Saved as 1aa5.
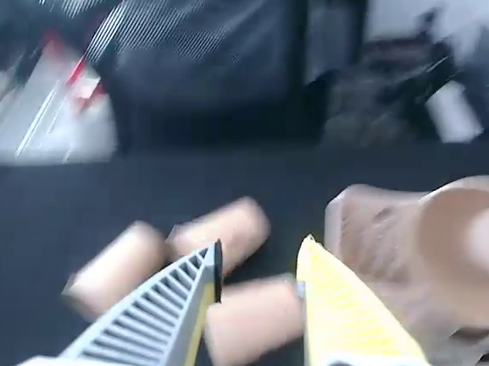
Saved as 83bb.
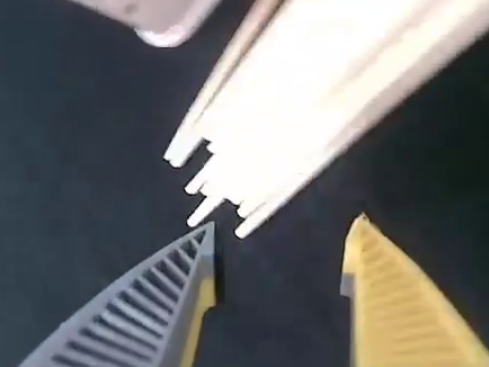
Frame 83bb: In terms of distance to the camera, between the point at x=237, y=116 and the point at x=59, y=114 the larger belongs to the point at x=59, y=114.
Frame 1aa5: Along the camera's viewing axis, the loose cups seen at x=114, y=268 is 37.1 centimetres out.
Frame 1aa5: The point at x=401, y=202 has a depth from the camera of 29.6 centimetres.
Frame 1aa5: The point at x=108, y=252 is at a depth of 38.5 centimetres.
